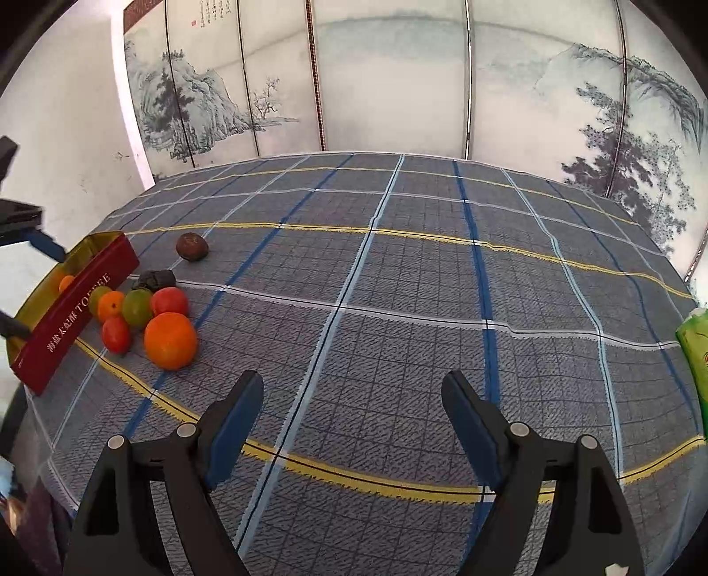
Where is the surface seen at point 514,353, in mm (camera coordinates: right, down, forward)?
(105, 33, 151)

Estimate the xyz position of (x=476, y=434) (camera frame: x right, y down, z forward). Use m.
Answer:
(0.039, 0.042, 0.072)

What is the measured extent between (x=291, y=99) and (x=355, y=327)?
103.3 centimetres

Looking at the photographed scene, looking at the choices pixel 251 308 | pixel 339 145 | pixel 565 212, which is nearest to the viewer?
pixel 251 308

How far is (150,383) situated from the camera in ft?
0.491

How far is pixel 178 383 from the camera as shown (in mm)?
151

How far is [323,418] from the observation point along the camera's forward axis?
135 mm

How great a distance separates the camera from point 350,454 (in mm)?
119

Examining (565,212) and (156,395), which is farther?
(565,212)

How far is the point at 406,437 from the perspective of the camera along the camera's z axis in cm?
12.3

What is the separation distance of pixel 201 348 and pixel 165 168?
6.076 ft

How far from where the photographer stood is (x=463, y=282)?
0.204m

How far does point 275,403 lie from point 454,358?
0.356ft

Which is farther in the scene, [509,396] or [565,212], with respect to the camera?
[565,212]

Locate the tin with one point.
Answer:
[75,310]

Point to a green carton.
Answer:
[695, 355]

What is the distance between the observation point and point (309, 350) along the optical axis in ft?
0.552

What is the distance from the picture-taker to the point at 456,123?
26.25 inches

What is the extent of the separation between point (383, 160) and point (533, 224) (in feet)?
1.015

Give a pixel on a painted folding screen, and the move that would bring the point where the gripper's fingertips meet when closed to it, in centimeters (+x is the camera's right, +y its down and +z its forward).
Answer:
[398, 89], offset (14.3, -69.3, 51.5)
